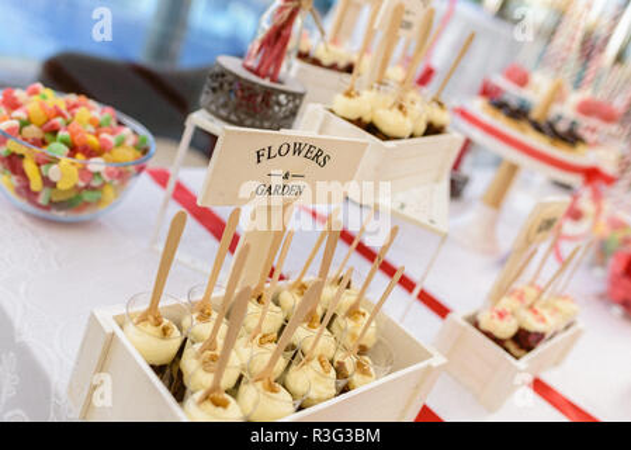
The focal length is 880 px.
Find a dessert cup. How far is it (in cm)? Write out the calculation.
Position in the image: (159, 338)
Opposite edges: (145, 293), (179, 398)
Size in the image = sqrt((179 - 145)^2 + (398 - 293)^2) = 110 px
Physical size ≈ 8.3 cm
Depth = focal length * physical size / size in the image = 880 * 8.3 / 110 = 66.4 cm
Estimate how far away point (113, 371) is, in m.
0.66
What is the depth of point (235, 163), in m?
0.70
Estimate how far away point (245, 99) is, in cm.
90.3
